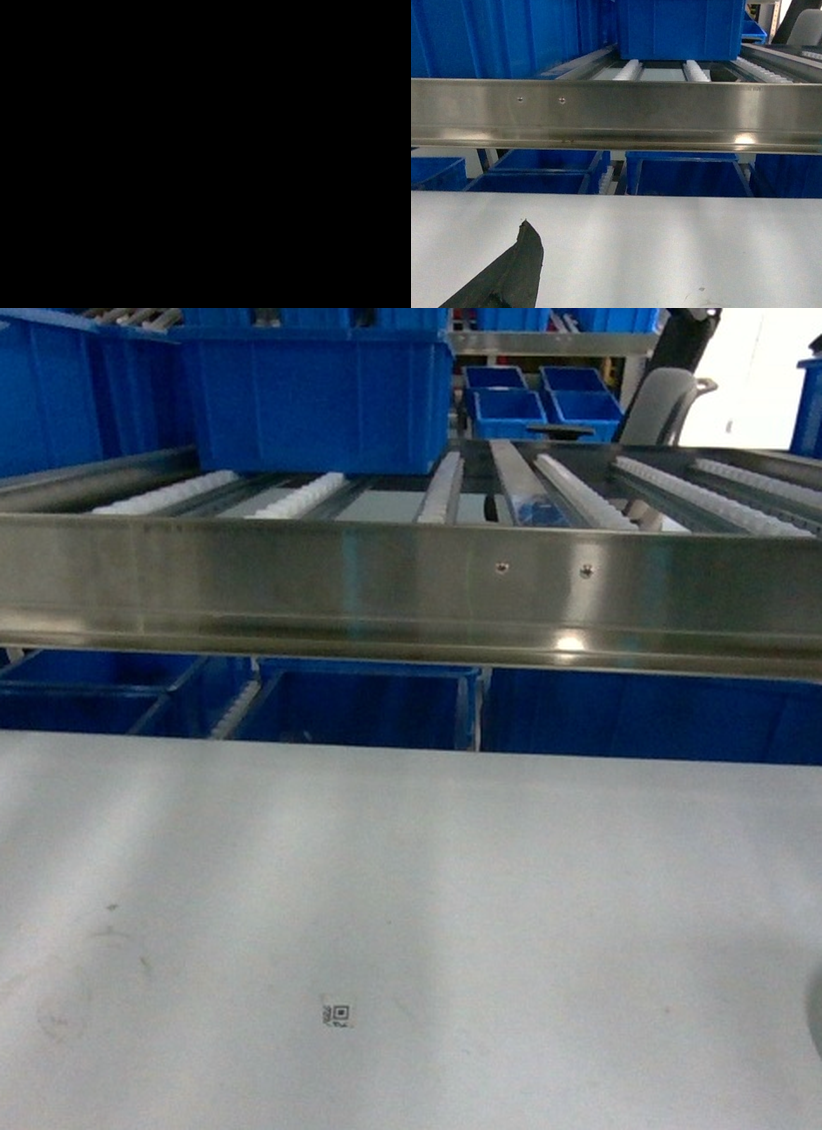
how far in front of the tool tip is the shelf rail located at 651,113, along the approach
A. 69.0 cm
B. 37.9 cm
B
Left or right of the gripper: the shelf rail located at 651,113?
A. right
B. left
B
